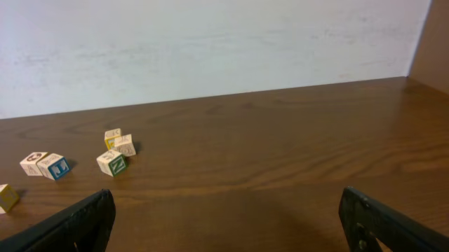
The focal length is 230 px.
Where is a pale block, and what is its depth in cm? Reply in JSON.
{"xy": [29, 164], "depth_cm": 37.3}
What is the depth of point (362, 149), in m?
0.382
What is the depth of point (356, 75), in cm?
63.0
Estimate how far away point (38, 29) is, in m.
0.508
